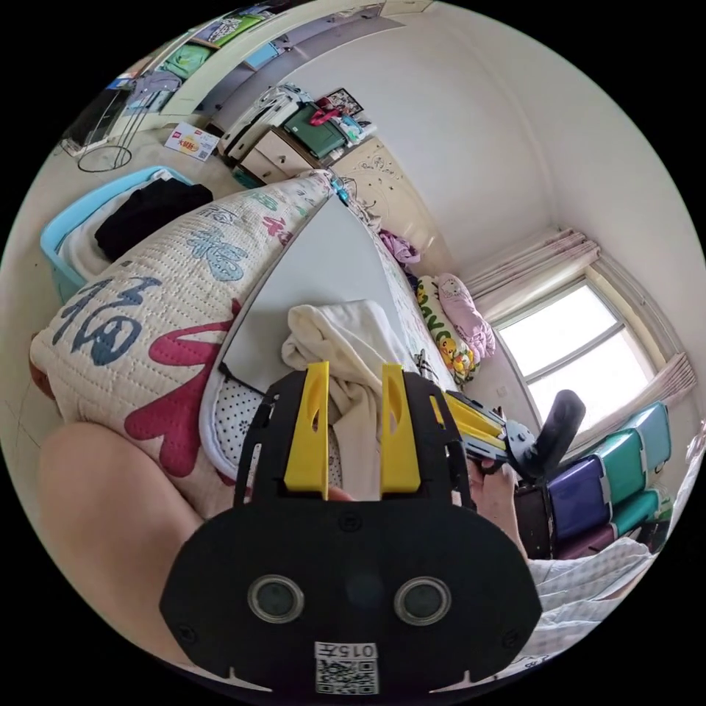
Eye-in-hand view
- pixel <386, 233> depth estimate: 199 cm
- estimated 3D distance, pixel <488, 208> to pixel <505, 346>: 173 cm
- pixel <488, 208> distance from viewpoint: 182 cm
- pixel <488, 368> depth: 186 cm
